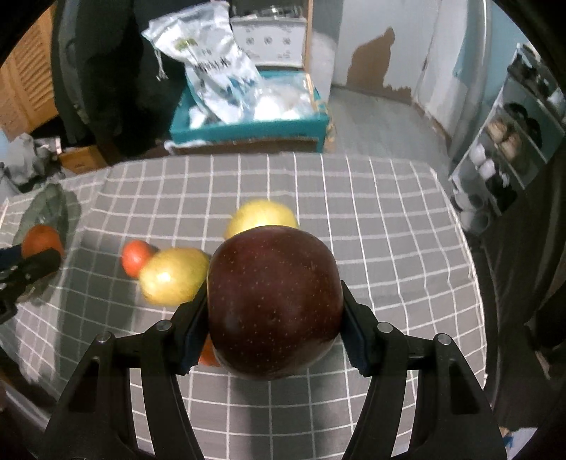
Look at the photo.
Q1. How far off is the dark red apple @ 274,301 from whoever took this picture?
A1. 3.0 inches

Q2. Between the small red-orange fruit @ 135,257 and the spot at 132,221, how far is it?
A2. 3.6 inches

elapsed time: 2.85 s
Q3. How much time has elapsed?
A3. 2.85 seconds

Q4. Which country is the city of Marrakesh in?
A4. Marrakesh is in Morocco.

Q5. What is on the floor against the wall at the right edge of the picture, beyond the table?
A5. A rack holding shoes

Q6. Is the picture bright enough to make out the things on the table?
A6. Yes, the scene is lit well enough to see the items on the table clearly.

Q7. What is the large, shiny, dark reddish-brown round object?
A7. It looks like a dark red apple.

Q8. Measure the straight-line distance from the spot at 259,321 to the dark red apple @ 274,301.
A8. 0.4 inches

